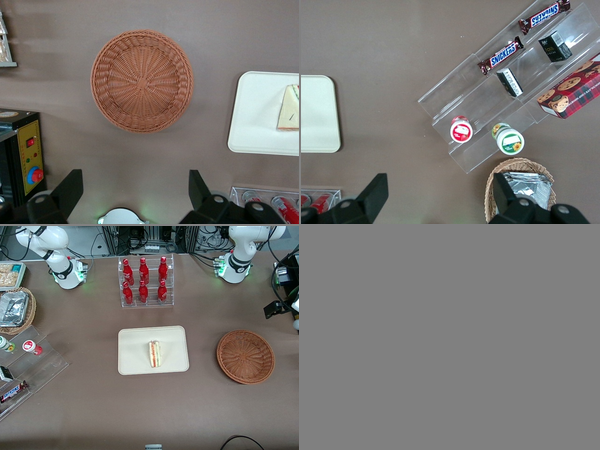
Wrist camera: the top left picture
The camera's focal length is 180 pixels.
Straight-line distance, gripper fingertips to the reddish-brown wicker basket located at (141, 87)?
About 0.420 m
